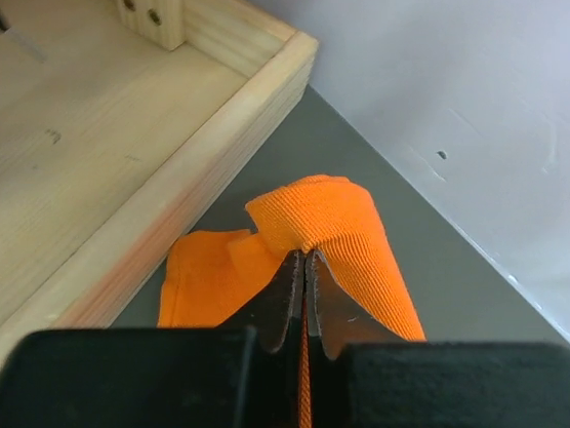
Input: Is it the spot at [92, 310] or the spot at [280, 131] that's closer to the camera?
Output: spot at [92, 310]
Input: Distance, the spot at [342, 165] to the spot at [512, 108], in mm? Number only.
Output: 111
Input: Tell me the distance between the spot at [263, 189] and the spot at [30, 181]. Answer in mm. Number only.
Output: 134
